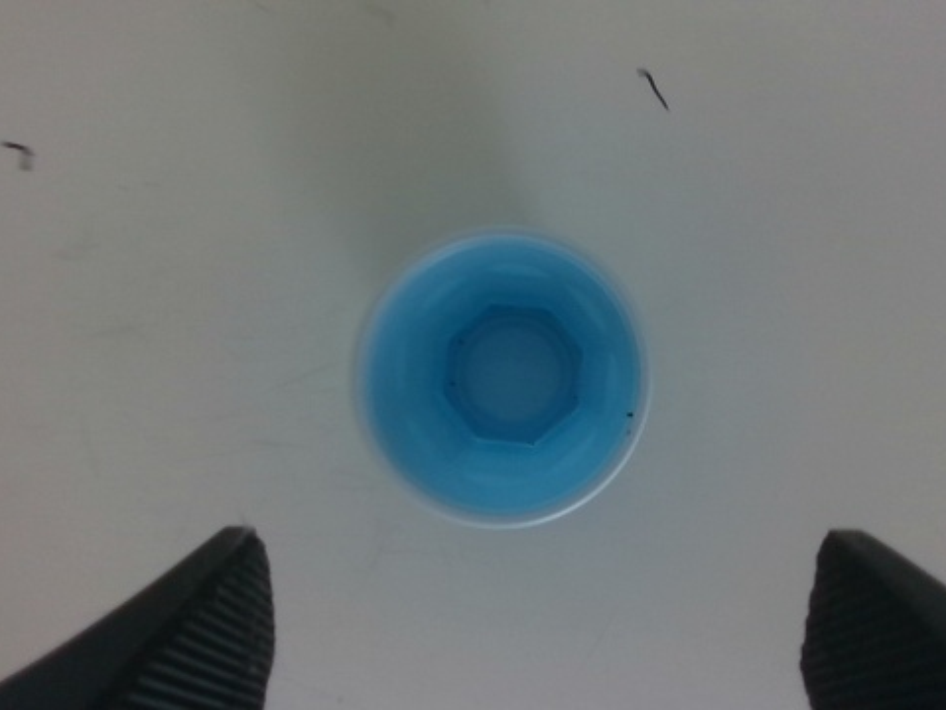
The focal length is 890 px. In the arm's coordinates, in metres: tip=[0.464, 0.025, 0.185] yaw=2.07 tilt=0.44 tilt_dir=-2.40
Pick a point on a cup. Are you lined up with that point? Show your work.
Cup: at (501, 379)
Going straight down, the gripper lands at: (573, 485)
Gap right in the image ~ -0.024 m
Gap up in the image ~ 0.036 m
Image right, in the arm's axes = (cos(yaw), sin(yaw)) = (cos(2.07), sin(2.07)) = (-0.479, 0.878)
Image up, in the arm's axes = (-sin(yaw), cos(yaw)) = (-0.878, -0.479)
Move = gap right * image right + gap up * image up = -0.024 * (-0.479, 0.878) + 0.036 * (-0.878, -0.479) = (-0.020, -0.038) m
Goal = tip + move = (0.464, 0.025) + (-0.020, -0.038) = (0.444, -0.013) m
Length of the move = sqrt((-0.020)**2 + (-0.038)**2) = 0.043 m
Lined up (within 0.02 m)? 0.043 >= 0.02, so no
